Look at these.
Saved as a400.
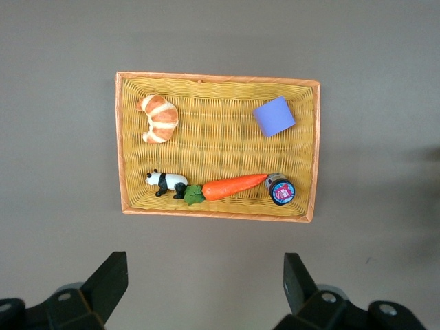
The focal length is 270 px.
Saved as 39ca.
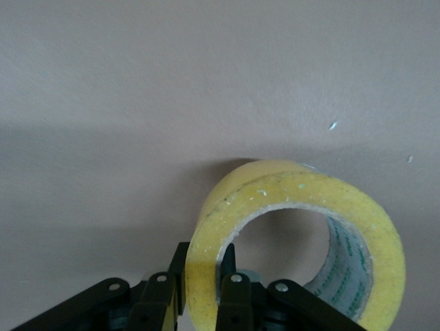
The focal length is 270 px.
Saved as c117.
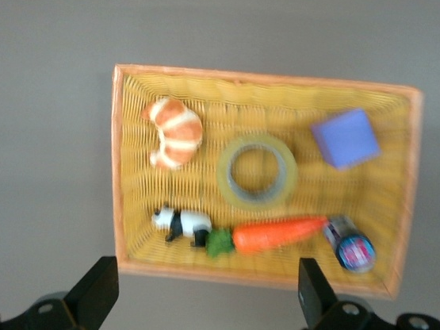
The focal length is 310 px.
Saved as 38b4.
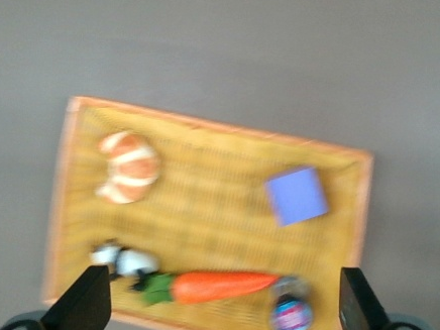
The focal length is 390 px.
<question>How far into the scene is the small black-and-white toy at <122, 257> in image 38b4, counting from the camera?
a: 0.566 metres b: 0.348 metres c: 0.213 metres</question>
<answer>a</answer>
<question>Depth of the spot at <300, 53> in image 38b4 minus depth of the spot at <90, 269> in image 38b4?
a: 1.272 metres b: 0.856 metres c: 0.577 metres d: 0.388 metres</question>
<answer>d</answer>
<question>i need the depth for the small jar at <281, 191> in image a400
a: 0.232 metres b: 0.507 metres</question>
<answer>b</answer>
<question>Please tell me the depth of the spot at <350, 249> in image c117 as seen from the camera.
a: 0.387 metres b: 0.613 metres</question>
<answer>a</answer>
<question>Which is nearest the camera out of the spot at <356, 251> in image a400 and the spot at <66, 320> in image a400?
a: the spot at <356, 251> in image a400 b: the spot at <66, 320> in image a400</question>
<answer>b</answer>
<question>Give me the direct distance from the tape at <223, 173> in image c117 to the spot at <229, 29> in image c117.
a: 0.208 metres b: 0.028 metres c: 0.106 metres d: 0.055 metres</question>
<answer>a</answer>
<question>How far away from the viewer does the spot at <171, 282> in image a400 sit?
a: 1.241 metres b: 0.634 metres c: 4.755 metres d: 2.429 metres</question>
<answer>b</answer>
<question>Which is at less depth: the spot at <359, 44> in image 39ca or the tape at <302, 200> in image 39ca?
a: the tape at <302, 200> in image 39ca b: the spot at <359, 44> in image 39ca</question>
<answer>a</answer>
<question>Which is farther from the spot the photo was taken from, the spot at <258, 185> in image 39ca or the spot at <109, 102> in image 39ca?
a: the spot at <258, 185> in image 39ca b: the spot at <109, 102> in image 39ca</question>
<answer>b</answer>
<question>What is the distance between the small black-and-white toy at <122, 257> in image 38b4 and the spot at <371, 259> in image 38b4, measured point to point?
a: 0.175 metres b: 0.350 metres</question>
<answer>b</answer>
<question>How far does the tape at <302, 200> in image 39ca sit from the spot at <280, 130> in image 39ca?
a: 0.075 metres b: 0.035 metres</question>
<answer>a</answer>
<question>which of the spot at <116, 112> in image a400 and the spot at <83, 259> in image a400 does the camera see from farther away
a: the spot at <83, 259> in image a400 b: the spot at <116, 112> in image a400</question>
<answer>a</answer>
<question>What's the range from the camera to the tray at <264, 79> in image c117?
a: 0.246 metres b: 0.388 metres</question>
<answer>b</answer>
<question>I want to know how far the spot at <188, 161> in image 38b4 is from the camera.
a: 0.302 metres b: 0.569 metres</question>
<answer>b</answer>
